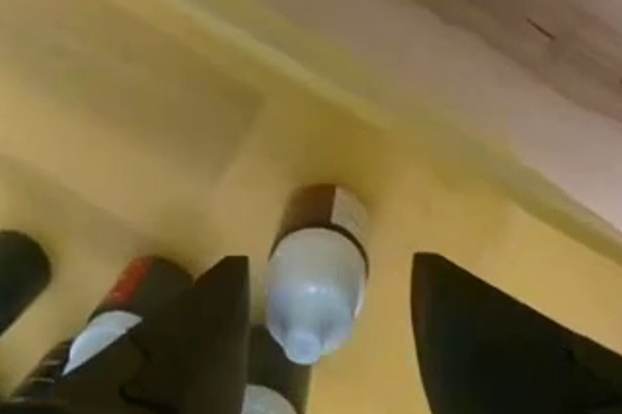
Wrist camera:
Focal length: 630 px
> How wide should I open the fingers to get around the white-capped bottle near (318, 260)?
About 0.7 in.
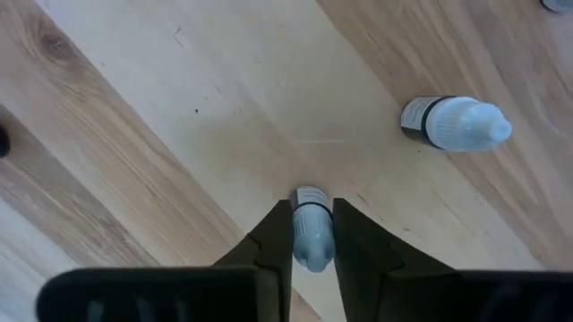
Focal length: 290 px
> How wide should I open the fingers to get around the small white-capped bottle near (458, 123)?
About 0.7 in.
